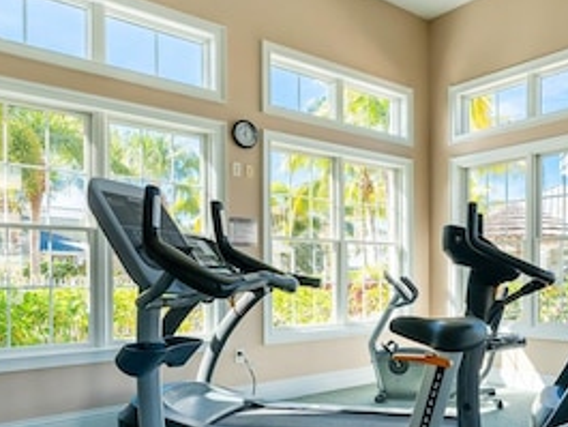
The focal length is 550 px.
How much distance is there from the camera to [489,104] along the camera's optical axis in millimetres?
5779

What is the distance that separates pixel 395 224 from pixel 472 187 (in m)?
0.94

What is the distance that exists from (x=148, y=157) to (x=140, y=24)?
1.04 meters

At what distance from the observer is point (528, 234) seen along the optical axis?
5.24 meters

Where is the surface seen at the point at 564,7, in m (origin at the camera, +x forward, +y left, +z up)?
(5.01, -2.64, 1.90)

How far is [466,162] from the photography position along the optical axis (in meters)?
5.82

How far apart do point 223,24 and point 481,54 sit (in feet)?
8.80

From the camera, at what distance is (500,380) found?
505cm

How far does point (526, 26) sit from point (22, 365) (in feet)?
17.1

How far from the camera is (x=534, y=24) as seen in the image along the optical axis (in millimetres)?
5265

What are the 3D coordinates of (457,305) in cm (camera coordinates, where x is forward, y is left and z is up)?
(566, -190, -100)

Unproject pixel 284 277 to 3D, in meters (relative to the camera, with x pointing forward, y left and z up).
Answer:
(1.63, -0.01, -0.20)

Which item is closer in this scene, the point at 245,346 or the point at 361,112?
the point at 245,346

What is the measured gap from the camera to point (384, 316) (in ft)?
14.7

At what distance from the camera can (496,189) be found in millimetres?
5629

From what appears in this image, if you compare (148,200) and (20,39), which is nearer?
(148,200)

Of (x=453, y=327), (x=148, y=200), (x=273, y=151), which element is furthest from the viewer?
(x=273, y=151)

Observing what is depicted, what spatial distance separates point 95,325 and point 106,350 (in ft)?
0.67

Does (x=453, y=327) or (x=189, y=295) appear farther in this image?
(x=189, y=295)

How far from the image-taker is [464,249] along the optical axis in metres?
1.83

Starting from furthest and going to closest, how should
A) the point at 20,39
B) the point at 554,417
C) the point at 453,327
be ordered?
the point at 20,39
the point at 554,417
the point at 453,327

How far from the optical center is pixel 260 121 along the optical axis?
5.08 m

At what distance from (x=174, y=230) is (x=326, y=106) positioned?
374cm
